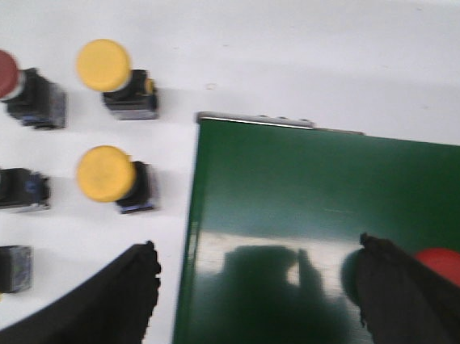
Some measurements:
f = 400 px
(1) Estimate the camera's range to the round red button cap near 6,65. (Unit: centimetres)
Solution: 27.2 cm
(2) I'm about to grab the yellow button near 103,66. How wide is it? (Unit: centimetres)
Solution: 3.5 cm
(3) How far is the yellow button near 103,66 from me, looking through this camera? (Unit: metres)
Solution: 0.269 m
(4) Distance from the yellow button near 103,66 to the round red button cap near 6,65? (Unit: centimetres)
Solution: 6.7 cm
